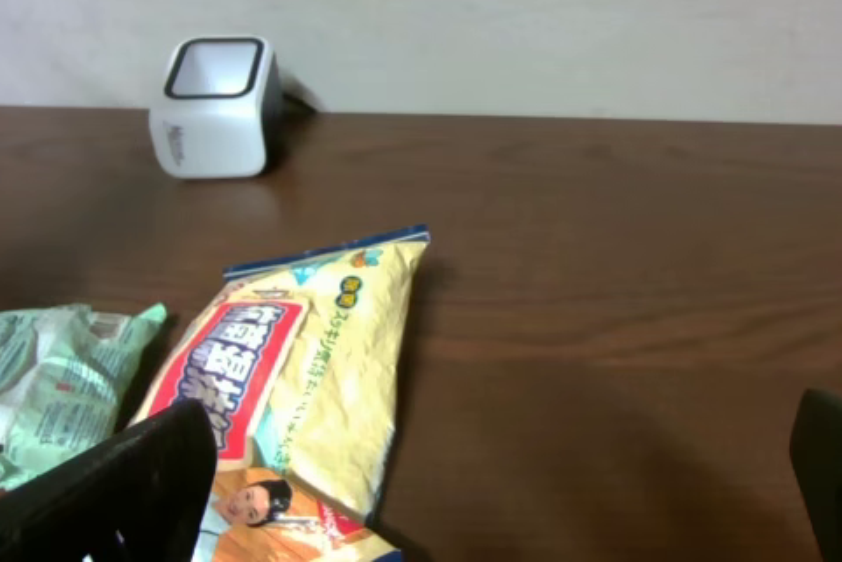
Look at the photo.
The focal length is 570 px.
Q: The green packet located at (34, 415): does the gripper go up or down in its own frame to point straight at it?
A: down
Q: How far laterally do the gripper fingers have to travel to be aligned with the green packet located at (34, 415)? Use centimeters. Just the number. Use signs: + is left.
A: 18.6
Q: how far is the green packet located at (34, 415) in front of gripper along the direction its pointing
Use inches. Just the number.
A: 4.1
